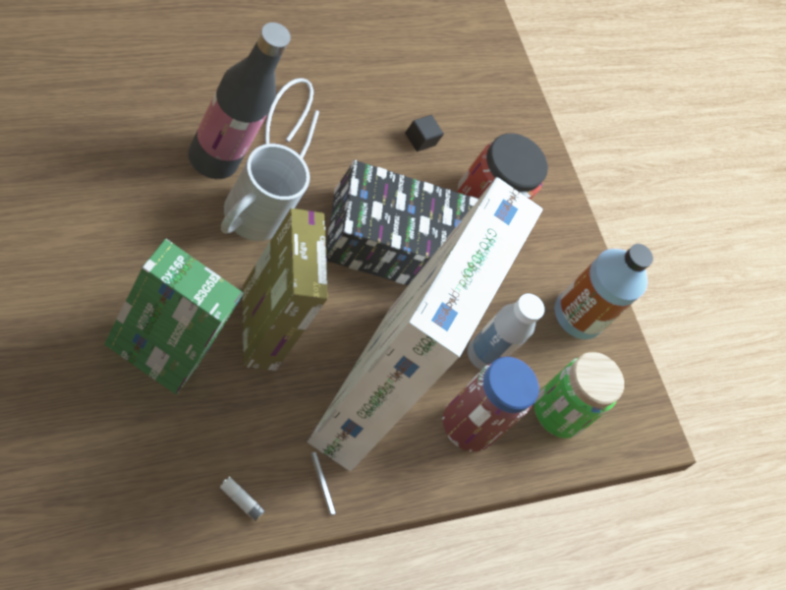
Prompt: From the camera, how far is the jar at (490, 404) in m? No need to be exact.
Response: 1.6 metres

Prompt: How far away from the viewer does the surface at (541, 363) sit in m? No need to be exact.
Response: 1.7 metres

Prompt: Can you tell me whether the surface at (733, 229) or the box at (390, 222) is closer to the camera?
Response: The box at (390, 222)

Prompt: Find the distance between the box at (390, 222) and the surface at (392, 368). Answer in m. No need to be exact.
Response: 0.3 metres

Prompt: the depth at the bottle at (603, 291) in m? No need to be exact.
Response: 1.7 metres

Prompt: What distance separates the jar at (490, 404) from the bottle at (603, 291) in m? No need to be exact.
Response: 0.2 metres

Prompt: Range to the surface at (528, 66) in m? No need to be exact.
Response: 2.0 metres

